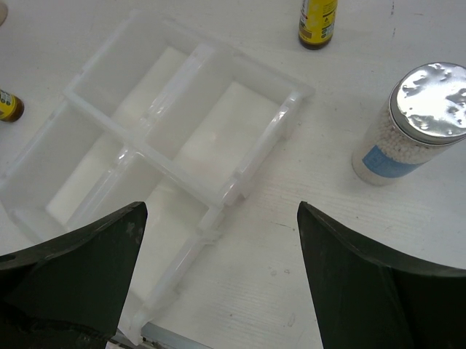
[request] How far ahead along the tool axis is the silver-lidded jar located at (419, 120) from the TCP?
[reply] 7.0 centimeters.
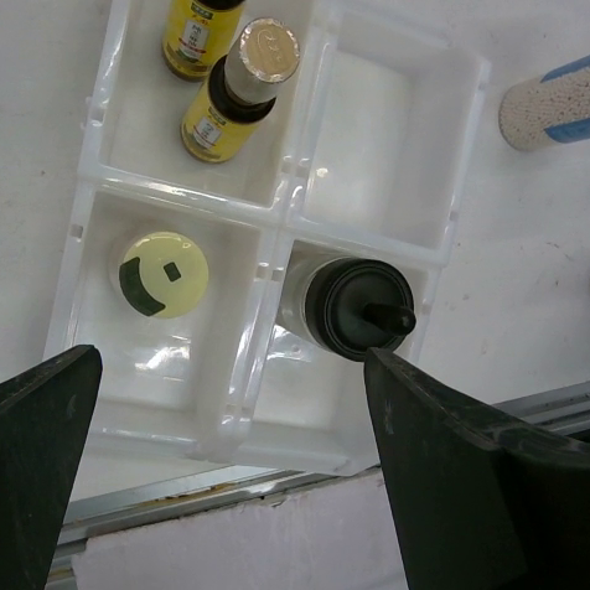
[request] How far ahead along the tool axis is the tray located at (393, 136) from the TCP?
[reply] 27.2 centimeters.
